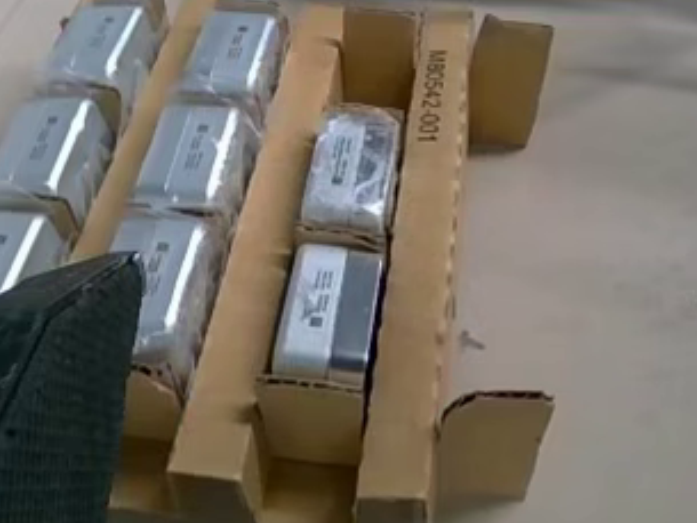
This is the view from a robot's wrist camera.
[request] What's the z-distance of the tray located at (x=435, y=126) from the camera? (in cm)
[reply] 27.5cm
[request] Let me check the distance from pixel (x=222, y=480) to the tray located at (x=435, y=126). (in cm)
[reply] 12.4cm
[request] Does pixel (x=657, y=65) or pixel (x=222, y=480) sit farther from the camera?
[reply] Pixel (x=657, y=65)
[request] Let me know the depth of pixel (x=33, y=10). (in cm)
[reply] 37.1cm
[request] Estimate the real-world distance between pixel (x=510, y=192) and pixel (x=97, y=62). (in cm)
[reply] 14.1cm
